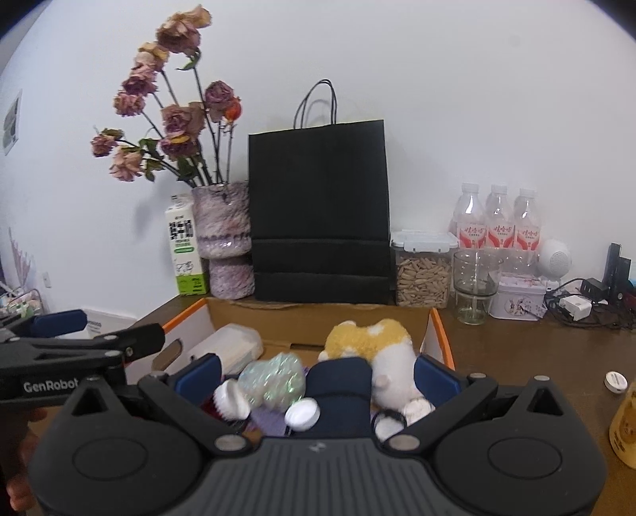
I need the actual distance from the point at (195, 474) to the point at (460, 64), not the on-screen one. Use inches. A rough figure will do. 27 in
Looking at this photo, is the point at (504, 364) farther from the camera than the point at (481, 345)? Reply YES or NO. NO
Depth reading at the point at (92, 205)? Use inches. A rough figure will do. 31 in
Work out how far the point at (174, 326) is from the point at (504, 364). Use inches. A rough figure will do. 18 in
How much more depth does the point at (460, 64) have than the point at (195, 474)? Use inches. A rough figure will do. 15 in
Tell me how far it is between the point at (92, 205) and the point at (246, 291). Use inches. A rough figure will do. 29 in
Does the camera see the point at (246, 291) at a greater distance than the point at (174, 326)? Reply YES or NO. YES
